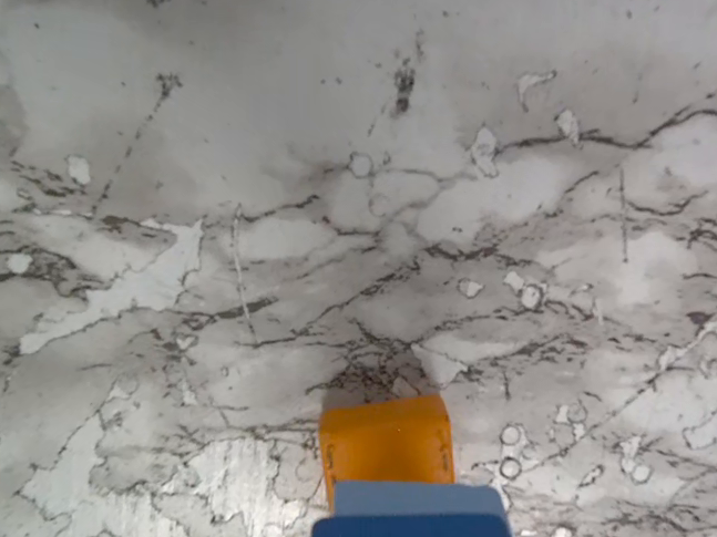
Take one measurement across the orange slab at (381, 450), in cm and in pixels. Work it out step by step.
Actual size: about 2.8 cm
Opposite edges: (322, 459), (450, 440)
Apparent size = sqrt((450 - 322)^2 + (459 - 440)^2) = 129 px
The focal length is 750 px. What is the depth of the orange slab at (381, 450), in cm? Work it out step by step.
Distance = focal length * actual size / apparent size = 750 * 2.8 / 129 = 16.3 cm
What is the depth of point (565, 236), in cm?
16.7
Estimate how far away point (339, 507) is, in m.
0.120
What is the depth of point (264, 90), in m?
0.155
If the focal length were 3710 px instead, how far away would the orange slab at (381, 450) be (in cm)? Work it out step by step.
Distance = focal length * actual size / apparent size = 3710 * 2.8 / 129 = 80.5 cm
